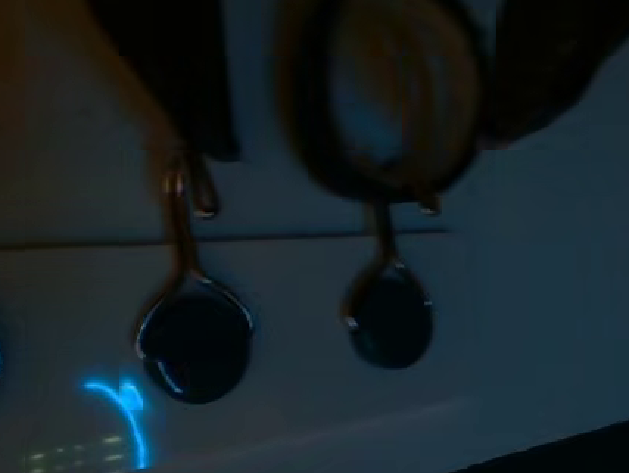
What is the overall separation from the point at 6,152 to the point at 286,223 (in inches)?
1.96

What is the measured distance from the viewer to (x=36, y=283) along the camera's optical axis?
9.4cm

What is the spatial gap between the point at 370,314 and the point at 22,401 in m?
0.067

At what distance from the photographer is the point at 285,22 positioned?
109 millimetres

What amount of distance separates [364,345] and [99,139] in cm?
6.7

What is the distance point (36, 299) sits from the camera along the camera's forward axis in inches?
3.72

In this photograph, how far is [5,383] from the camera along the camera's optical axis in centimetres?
9.3

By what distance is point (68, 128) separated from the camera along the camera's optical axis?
0.308 feet

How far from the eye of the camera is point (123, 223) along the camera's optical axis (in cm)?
10.0

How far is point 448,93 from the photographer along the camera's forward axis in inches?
4.34

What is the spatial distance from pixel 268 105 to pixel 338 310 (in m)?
0.044

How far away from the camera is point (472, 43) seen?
11.1 centimetres

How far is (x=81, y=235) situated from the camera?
0.097 meters

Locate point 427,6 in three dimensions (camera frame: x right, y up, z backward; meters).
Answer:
(0.021, 0.043, -0.108)

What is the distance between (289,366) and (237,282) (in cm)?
2.1

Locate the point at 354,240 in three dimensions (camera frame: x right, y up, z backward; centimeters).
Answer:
(0.8, -0.1, -12.1)

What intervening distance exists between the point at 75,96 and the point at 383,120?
54 millimetres

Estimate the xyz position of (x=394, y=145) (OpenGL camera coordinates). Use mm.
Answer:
(15, 17, -110)
